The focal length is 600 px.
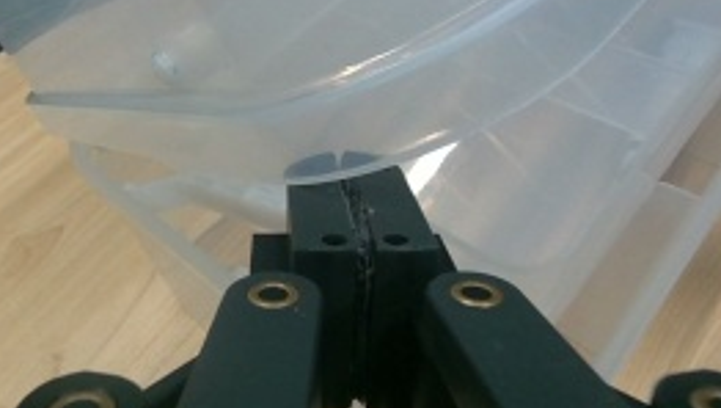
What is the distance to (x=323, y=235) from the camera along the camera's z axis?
91mm

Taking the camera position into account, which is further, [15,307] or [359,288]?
[15,307]

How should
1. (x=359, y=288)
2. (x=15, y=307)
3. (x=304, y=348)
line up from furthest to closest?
(x=15, y=307) → (x=359, y=288) → (x=304, y=348)

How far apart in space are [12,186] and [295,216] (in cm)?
29.8

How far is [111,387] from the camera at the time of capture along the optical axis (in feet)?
0.198

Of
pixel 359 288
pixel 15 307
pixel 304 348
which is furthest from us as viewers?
pixel 15 307

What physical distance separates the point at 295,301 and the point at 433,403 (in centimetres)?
2.4

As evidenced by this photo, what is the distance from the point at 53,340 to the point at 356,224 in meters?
0.224

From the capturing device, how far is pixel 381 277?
8.7 cm

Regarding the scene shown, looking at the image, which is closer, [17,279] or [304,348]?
[304,348]

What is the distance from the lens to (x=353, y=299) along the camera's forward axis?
3.49 inches

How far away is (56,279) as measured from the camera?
0.928 ft

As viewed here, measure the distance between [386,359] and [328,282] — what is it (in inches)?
0.60

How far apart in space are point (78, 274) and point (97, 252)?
1.5 cm

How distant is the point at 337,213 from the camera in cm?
9.9

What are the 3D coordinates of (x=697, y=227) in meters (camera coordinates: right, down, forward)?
(0.095, 0.007, 0.180)

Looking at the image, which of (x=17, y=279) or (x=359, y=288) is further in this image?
(x=17, y=279)

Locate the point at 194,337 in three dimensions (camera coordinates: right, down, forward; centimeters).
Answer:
(-7.5, 6.0, 26.0)

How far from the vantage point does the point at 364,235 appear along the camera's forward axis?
0.096 m

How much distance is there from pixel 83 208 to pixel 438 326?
0.936 feet

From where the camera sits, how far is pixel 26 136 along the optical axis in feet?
1.152

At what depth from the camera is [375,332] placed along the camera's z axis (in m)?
0.089

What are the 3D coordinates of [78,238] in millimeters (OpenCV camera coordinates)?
(-148, 18, 299)
